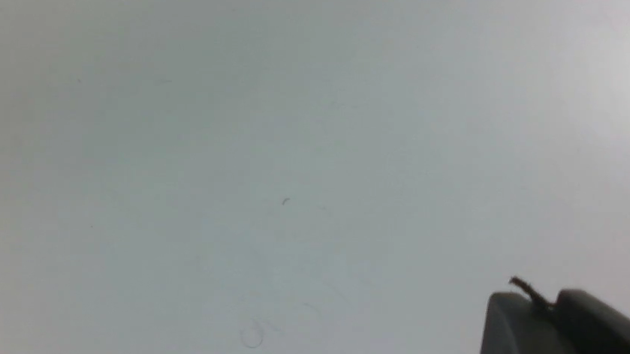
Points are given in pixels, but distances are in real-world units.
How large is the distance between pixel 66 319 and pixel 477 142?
21.8 centimetres

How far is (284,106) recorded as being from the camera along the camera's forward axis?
0.336 metres

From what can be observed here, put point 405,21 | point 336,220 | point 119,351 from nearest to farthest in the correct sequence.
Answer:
point 119,351 → point 336,220 → point 405,21

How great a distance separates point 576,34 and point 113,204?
0.267 metres

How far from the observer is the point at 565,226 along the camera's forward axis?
1.176 ft

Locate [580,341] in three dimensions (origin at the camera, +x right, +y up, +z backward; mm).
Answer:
(38, -24, -101)

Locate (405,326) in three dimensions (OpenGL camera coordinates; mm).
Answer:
(43, -71, -326)

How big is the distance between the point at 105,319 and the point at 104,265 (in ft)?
0.078

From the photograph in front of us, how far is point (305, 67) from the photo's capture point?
34.4 cm

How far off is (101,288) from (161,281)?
0.086 feet

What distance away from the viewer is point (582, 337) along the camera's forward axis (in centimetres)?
10.2

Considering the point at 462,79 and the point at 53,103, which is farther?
the point at 462,79

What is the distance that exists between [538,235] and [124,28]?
232 mm

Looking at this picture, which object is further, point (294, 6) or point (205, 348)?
point (294, 6)

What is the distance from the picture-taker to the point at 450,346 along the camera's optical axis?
32.9 cm

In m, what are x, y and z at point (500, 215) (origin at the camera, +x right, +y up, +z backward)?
(0.094, -0.020, -0.351)

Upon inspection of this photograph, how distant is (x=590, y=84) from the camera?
0.382m

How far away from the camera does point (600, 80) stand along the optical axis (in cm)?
38.4

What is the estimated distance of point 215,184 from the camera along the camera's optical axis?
31.9cm

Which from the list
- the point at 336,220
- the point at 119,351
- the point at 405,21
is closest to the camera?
the point at 119,351

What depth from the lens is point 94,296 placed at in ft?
0.969

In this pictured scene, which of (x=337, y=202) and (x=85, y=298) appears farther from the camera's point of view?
(x=337, y=202)
